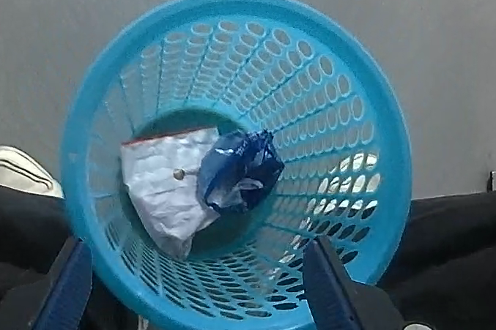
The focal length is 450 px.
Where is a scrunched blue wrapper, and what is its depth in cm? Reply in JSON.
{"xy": [239, 170], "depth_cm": 48.6}
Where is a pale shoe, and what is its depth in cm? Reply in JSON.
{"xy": [15, 170], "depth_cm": 47.0}
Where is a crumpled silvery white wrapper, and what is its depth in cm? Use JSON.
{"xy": [165, 185], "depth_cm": 48.0}
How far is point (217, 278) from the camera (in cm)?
42.2
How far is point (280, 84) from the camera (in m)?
0.432
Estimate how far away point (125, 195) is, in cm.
48.9
